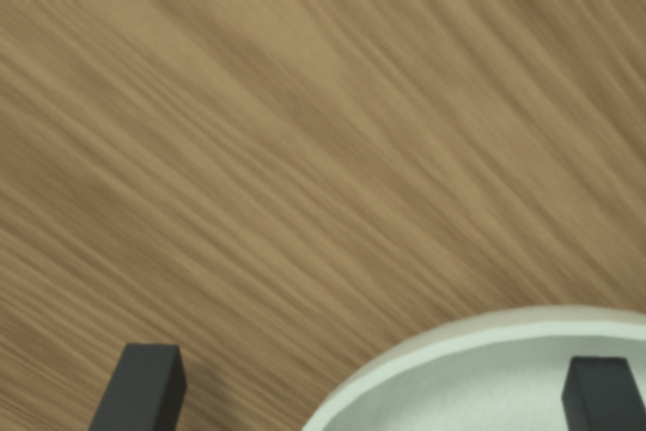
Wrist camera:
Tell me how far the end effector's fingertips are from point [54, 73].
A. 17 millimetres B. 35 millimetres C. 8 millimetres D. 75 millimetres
D

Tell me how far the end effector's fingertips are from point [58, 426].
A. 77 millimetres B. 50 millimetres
A

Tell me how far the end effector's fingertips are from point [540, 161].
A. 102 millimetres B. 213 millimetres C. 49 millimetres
C

